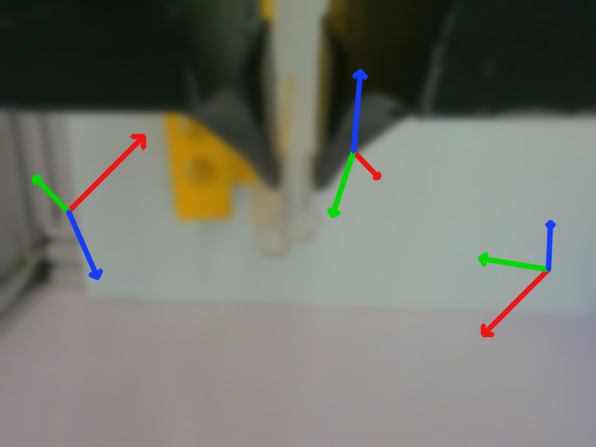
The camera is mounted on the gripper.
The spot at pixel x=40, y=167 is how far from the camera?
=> approximately 34.1 centimetres
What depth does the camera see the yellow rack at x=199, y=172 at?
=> approximately 24.9 centimetres
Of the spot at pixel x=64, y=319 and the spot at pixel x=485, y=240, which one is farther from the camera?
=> the spot at pixel x=485, y=240
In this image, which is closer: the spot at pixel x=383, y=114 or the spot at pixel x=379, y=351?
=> the spot at pixel x=383, y=114
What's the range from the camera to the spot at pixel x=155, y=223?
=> approximately 35.2 centimetres
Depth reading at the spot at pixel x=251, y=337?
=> approximately 36.3 centimetres
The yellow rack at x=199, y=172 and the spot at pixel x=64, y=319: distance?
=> approximately 22.7 centimetres
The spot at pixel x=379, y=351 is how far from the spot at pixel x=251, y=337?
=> approximately 13.0 centimetres
